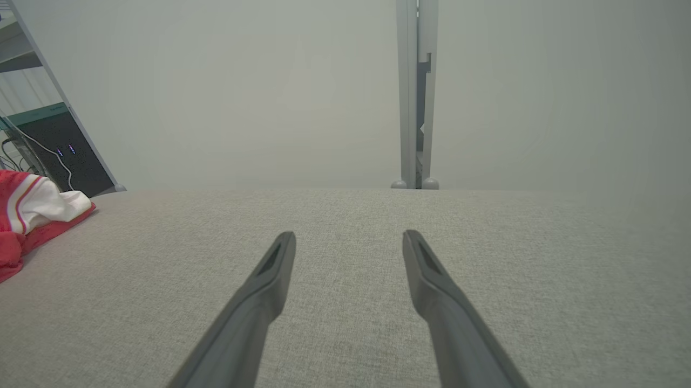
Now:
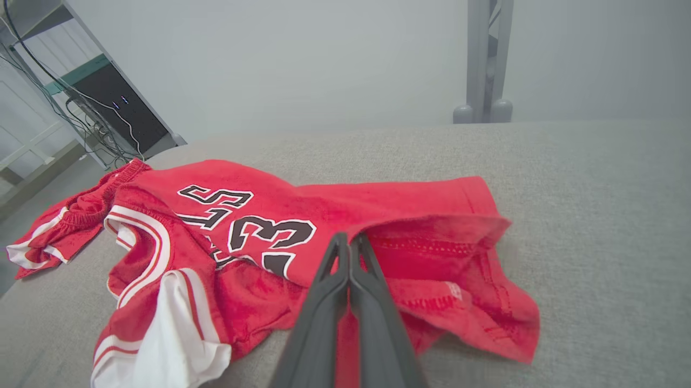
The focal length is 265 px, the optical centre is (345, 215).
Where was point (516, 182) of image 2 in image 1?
[429, 228]
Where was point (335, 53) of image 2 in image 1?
[291, 128]
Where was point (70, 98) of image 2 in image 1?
[9, 138]
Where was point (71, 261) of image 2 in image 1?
out of view
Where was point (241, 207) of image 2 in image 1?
moved
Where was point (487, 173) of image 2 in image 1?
[407, 221]
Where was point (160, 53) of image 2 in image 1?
[122, 107]
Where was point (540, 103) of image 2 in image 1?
[459, 183]
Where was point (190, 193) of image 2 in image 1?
moved
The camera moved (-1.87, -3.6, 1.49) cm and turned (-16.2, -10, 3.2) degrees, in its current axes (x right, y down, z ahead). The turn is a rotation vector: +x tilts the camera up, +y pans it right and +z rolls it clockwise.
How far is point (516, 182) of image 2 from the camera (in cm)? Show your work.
Match in image 1: (429, 228)
Lens distortion: small
With the camera's turn undone = (429, 228) rotated by (16.2, 10, -3.2) degrees = (486, 143)
Parallax in y = 143 - 182 = -39 px
Pixels from centre = 143 - 215 = -72 px
Depth = (focal length · move down - pixels from centre · move ahead) / parallax = (265 · (-3.6) - (-72) · 1.49) / (-39) = (-954 - (-107.28)) / (-39) = -846.72 / (-39) = 21.7 cm
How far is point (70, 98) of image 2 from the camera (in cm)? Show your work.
Match in image 1: (9, 138)
Lens distortion: too large to triangulate
Depth ≈ 112.0 cm
